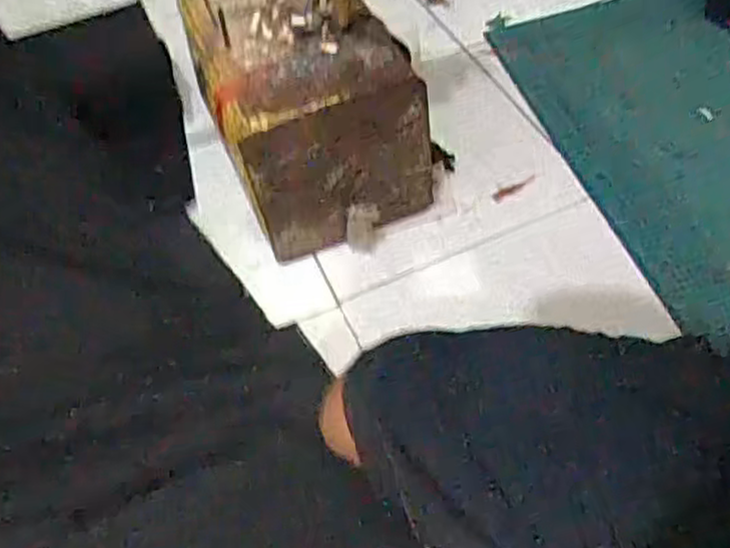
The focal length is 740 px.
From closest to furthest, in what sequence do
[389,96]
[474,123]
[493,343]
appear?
1. [493,343]
2. [389,96]
3. [474,123]

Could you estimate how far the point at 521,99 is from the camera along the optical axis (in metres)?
1.226

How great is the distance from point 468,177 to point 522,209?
0.092 meters

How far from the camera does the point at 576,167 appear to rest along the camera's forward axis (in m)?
1.122

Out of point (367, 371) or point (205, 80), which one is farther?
point (205, 80)

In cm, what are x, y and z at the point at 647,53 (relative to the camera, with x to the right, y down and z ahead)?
(52.9, -41.2, 134.8)

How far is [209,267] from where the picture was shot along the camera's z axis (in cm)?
102.0

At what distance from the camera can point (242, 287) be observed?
39.29 inches

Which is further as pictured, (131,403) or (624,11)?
(624,11)

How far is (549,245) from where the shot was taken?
3.318 ft

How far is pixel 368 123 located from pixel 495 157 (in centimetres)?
27.2

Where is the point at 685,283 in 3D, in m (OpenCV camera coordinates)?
(0.480, 0.014, 1.087)

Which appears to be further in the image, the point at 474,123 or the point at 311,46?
the point at 474,123

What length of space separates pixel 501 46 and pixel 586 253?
1.518 feet

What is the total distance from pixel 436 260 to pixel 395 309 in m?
0.089

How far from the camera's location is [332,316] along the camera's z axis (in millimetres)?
961

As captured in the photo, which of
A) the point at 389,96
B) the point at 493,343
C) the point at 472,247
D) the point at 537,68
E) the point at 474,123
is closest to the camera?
the point at 493,343

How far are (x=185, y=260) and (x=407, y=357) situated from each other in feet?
1.575

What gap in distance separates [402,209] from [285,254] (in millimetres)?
173

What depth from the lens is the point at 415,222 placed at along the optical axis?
3.383 feet

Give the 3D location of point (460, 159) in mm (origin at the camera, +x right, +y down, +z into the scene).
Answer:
(141, -169, 1081)

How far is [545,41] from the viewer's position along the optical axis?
4.269 ft

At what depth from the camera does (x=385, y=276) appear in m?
0.988
